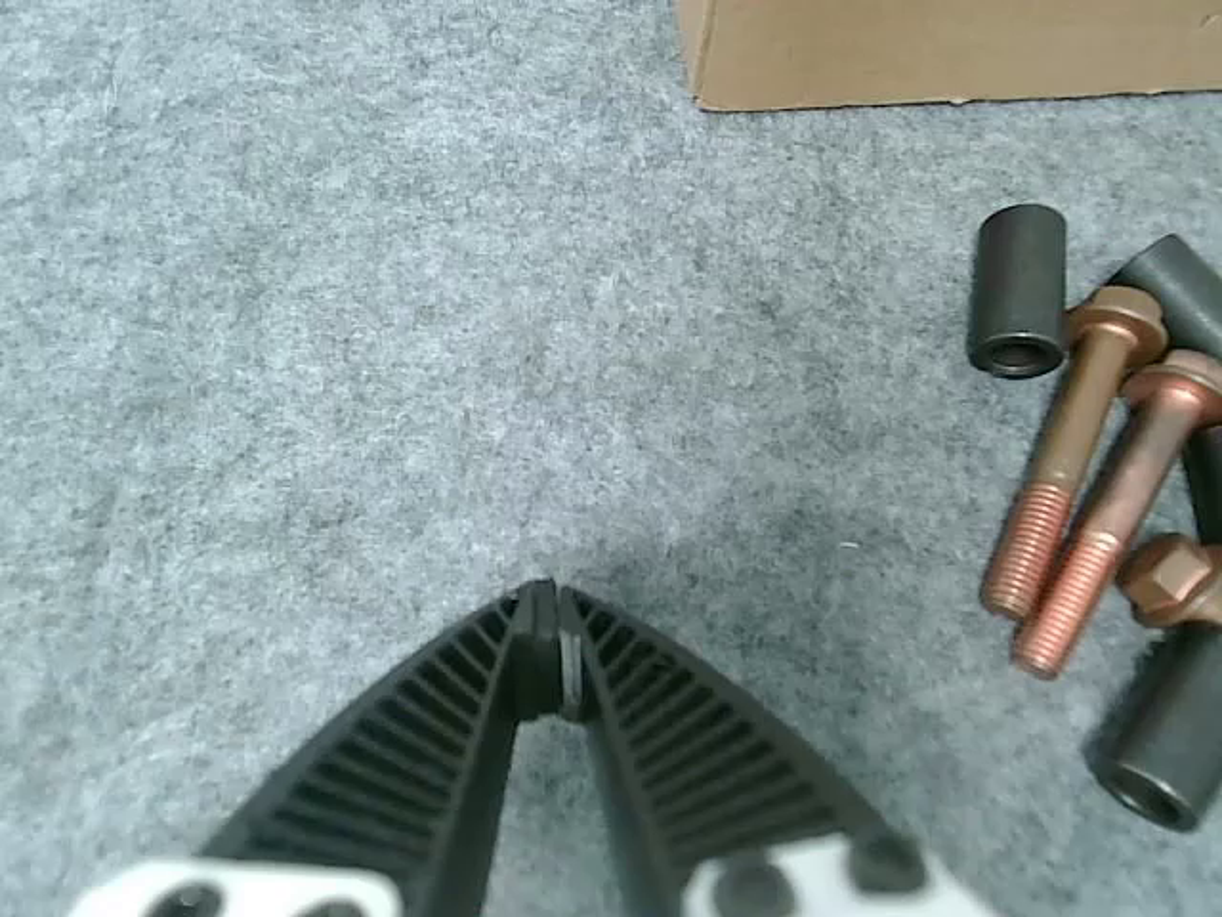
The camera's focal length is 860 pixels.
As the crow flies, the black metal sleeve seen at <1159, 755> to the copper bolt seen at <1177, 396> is 0.072 metres.
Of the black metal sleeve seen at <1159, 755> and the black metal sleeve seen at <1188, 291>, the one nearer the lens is the black metal sleeve seen at <1159, 755>.
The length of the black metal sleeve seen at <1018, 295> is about 0.037 metres.
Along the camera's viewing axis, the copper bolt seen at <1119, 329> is 0.180 metres out.
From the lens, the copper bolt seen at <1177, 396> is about 0.175 metres away.
